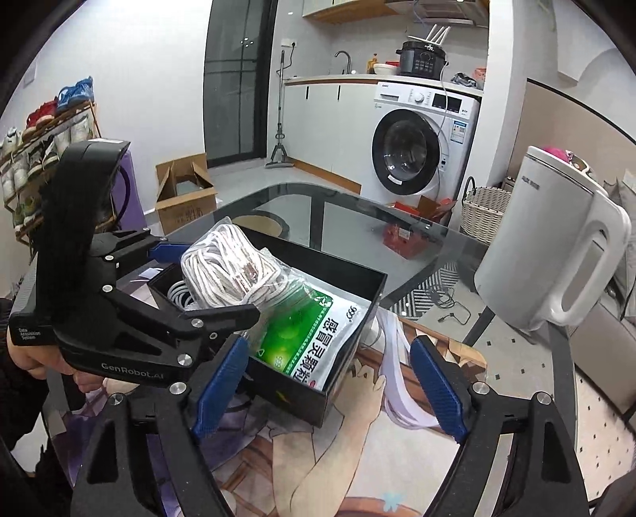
The distance from the camera to the cardboard box seen at [185, 195] is 103 cm.
The real-world distance between the illustrated mat seen at [318, 457] and the point at [411, 325] is approximately 17 cm.
The illustrated mat seen at [318, 457] has a depth from the camera of 15 cm.
Of the point at [411, 325] and the point at [181, 424], the one with the larger depth is the point at [411, 325].
